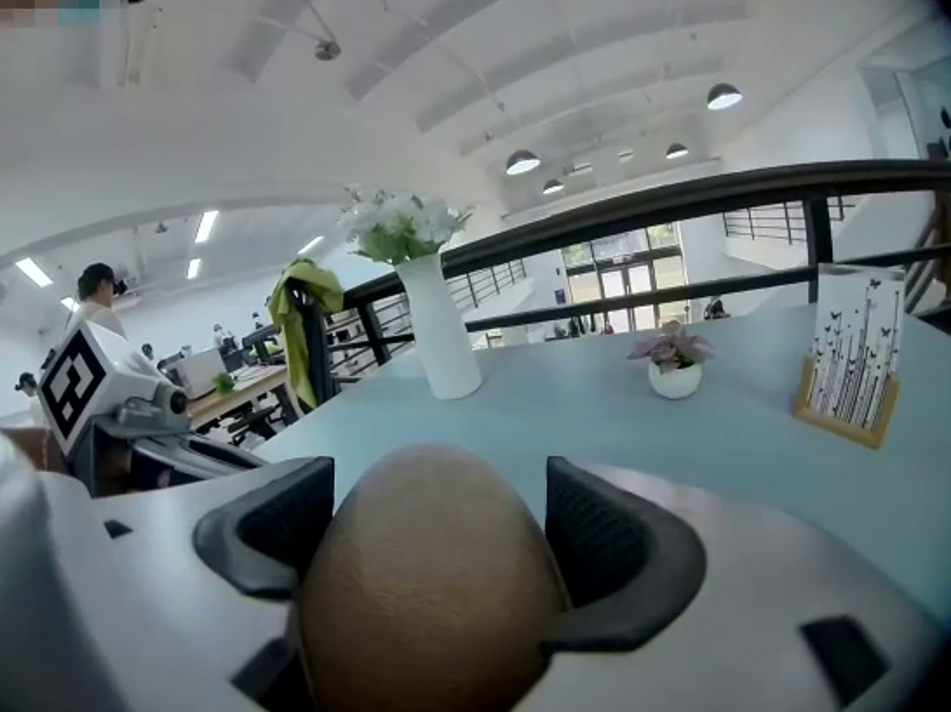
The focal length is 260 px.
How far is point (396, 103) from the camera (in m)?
2.95
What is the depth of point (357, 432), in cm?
40.9
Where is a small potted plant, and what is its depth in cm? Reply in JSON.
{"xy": [678, 354], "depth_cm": 22.9}
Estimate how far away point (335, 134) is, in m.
2.62
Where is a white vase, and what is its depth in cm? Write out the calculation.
Location: (441, 338)
Endpoints: (415, 335), (461, 320)
Apparent size = √((461 - 415)² + (335 - 320)²) = 48 px
Actual size ≈ 7.9 cm
Distance from the camera = focal length × actual size / apparent size = 260 × 7.9 / 48 = 42.8 cm
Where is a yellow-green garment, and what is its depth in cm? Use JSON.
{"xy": [326, 289], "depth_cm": 91.6}
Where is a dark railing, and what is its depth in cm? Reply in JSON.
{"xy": [500, 249], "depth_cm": 64.2}
